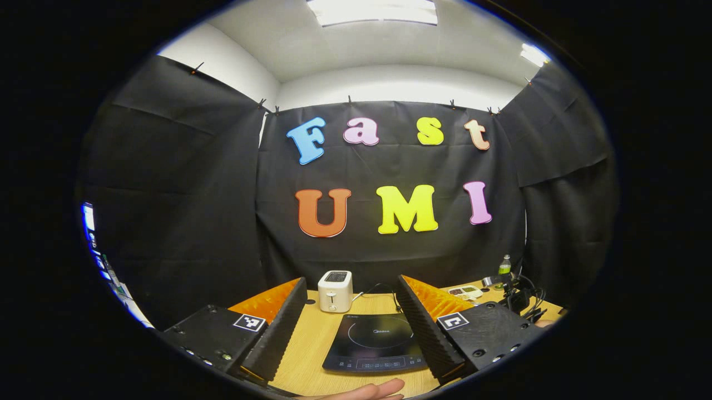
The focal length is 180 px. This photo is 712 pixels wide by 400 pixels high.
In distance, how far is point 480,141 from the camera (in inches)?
36.39

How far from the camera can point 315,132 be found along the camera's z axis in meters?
1.072

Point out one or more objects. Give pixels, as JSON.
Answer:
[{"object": "cooktop", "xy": [376, 341]}]

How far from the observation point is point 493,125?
895 millimetres

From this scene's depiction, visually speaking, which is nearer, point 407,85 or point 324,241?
point 324,241

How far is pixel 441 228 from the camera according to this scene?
0.890m

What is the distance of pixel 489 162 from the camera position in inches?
34.42

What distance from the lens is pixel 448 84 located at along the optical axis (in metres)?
1.377

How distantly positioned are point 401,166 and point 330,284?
79.0 centimetres

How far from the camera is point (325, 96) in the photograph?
1575mm

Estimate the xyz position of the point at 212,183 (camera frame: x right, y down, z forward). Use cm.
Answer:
(-67.0, -10.1, 63.9)

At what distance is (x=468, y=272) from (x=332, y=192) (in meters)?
0.946

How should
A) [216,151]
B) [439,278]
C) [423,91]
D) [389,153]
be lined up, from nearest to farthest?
1. [216,151]
2. [439,278]
3. [389,153]
4. [423,91]

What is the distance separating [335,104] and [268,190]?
0.831 meters

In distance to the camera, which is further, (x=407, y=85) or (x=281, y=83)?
(x=281, y=83)

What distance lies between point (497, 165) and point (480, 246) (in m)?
0.602

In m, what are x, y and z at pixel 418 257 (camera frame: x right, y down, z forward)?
(0.339, 0.332, 0.859)

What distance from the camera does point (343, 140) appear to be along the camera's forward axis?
105.1 centimetres
